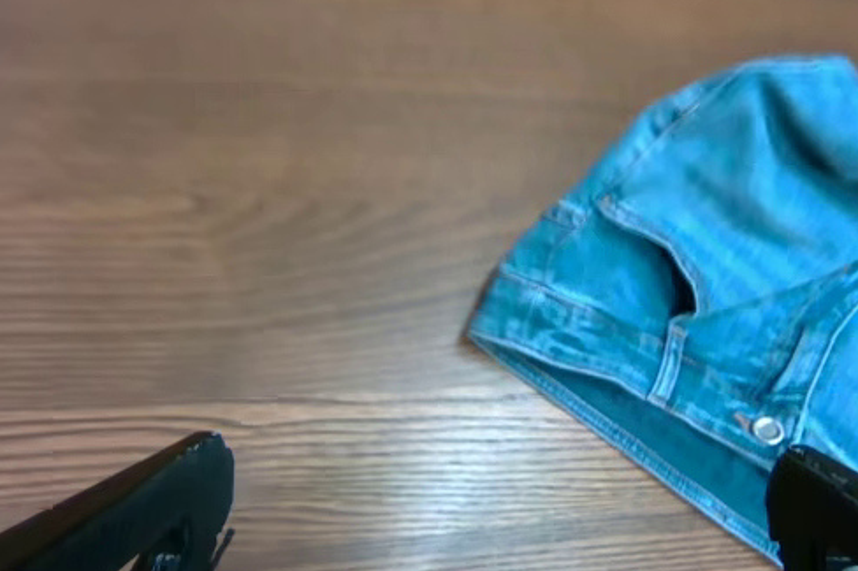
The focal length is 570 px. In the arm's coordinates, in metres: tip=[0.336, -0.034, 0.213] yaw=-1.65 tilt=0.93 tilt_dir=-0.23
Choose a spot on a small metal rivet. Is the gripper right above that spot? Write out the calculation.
Small metal rivet: pixel (763, 426)
Going straight down, the gripper lands at: (415, 519)
Error right in the image ~ 0.193 m
Error up in the image ~ 0.050 m
Image right, in the arm's axes = (cos(yaw), sin(yaw)) = (cos(-1.65), sin(-1.65)) = (-0.079, -0.997)
Image up, in the arm's axes = (-sin(yaw), cos(yaw)) = (0.997, -0.079)
Move = error right * image right + error up * image up = 0.193 * (-0.079, -0.997) + 0.050 * (0.997, -0.079) = (0.035, -0.196) m
New position = tip + move = (0.336, -0.034) + (0.035, -0.196) = (0.371, -0.230) m
Distance to move = sqrt(0.035**2 + (-0.196)**2) = 0.199 m
Lined up (within 0.02 m)? 0.199 >= 0.02, so no
